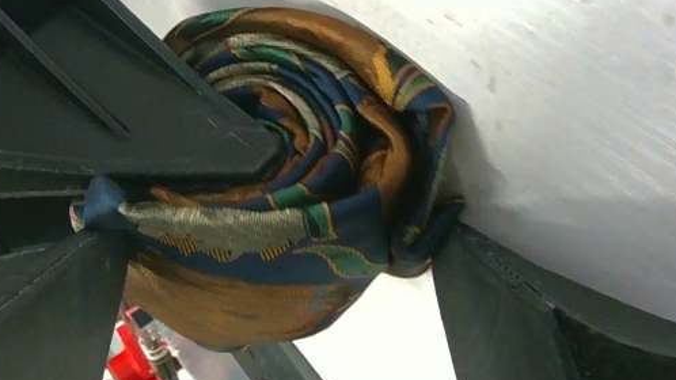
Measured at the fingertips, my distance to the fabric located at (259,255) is 1.8 centimeters.
